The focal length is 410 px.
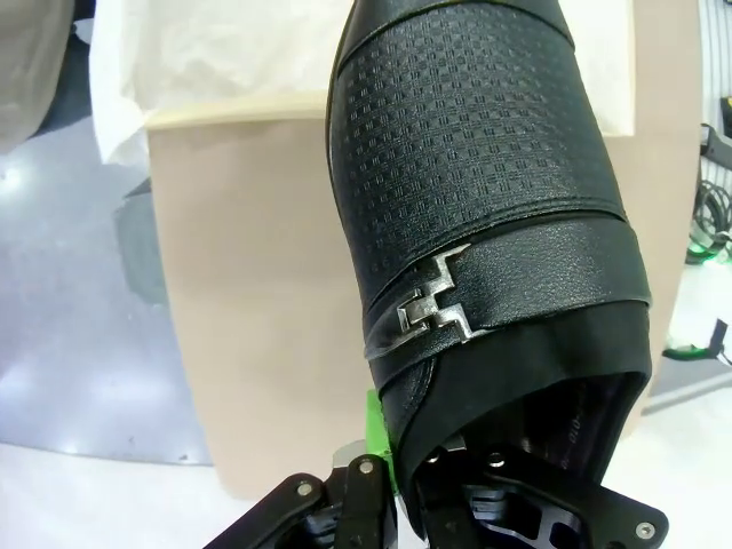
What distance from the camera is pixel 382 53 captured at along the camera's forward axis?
103 mm

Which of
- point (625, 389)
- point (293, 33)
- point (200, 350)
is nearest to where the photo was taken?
point (625, 389)

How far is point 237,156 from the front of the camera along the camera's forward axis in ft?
1.068

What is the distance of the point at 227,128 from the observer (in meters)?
0.315

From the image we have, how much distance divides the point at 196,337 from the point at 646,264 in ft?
1.682

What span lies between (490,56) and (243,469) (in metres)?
0.497

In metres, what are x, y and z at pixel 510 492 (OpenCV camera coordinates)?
(0.033, 0.047, 0.089)

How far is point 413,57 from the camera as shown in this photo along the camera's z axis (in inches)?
3.89

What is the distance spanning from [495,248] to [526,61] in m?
0.057

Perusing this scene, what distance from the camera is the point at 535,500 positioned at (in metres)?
0.083

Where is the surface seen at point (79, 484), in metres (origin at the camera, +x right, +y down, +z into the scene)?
(-1.378, 0.876, 1.436)

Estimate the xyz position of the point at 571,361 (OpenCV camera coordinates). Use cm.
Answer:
(4.4, 1.5, 8.5)

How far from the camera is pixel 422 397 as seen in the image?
96mm

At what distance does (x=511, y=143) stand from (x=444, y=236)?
0.029 m

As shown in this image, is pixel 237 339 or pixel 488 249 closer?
pixel 488 249

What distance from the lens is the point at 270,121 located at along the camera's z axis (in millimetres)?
317

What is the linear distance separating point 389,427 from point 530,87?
3.87 inches

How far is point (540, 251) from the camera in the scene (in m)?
0.087

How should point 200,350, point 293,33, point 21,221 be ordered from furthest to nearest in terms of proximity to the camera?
point 21,221 → point 200,350 → point 293,33

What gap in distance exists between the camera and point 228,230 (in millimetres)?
350

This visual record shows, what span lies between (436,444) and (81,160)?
138.1 centimetres

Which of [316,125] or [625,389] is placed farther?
[316,125]

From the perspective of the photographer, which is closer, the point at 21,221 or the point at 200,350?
the point at 200,350
